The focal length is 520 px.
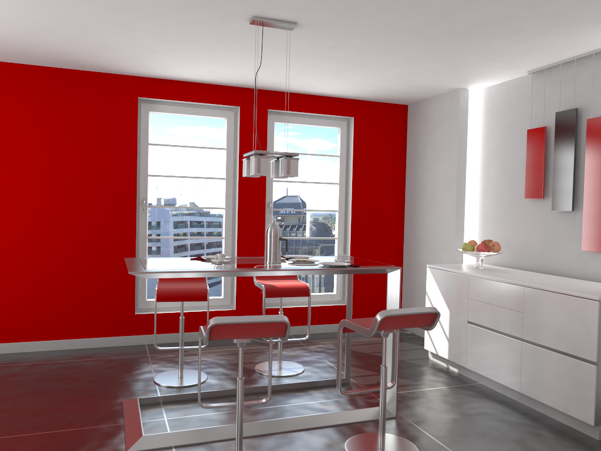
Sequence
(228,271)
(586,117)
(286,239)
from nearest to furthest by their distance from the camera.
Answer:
(228,271), (286,239), (586,117)

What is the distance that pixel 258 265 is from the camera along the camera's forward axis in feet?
10.8

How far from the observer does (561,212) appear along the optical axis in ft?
13.9

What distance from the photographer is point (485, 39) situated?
370 cm

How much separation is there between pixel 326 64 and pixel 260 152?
1522 millimetres

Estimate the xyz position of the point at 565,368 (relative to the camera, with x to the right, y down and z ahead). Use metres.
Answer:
(1.71, 0.92, 3.35)

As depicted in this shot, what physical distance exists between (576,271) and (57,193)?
451cm

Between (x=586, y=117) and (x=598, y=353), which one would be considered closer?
(x=598, y=353)

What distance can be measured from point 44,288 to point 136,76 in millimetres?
2165

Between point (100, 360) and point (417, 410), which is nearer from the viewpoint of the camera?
point (417, 410)

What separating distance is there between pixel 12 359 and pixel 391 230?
13.2 ft

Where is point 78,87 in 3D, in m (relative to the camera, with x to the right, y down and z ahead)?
(-2.06, -1.27, 4.82)

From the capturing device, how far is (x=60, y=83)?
4.77 metres

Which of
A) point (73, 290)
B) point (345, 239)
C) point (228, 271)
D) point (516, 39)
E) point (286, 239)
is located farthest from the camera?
point (345, 239)

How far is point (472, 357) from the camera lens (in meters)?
4.20

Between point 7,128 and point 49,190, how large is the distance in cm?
64

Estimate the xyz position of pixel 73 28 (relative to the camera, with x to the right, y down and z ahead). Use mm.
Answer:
(-1609, -1393, 3683)

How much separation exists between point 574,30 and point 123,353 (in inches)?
175

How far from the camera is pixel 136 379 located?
408 centimetres

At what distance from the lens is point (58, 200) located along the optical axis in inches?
189

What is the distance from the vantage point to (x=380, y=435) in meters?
2.95

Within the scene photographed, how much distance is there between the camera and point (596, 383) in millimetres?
3149

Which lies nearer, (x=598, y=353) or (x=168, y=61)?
(x=598, y=353)
